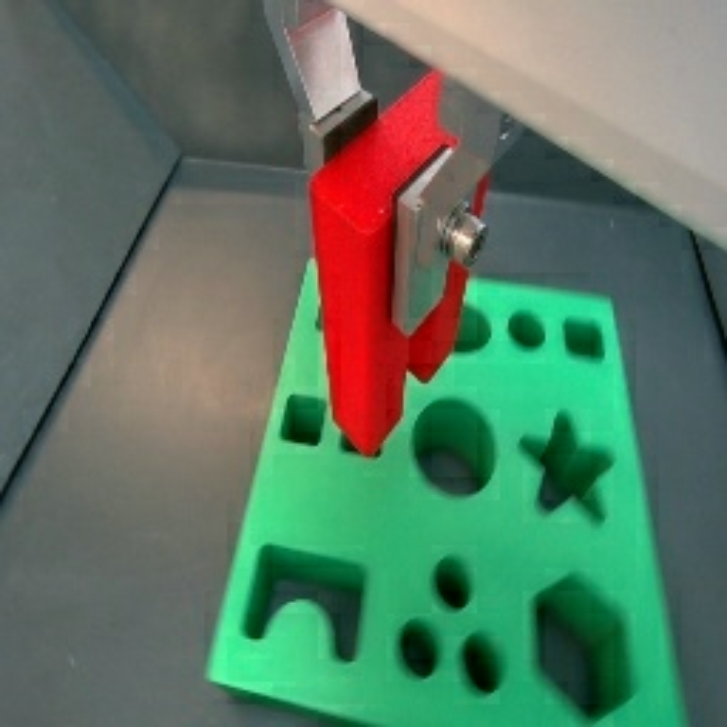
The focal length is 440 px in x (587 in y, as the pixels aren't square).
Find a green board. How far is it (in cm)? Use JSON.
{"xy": [495, 558], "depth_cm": 24.1}
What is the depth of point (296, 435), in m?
0.313
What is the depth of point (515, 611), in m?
0.229
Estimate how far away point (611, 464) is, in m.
0.267
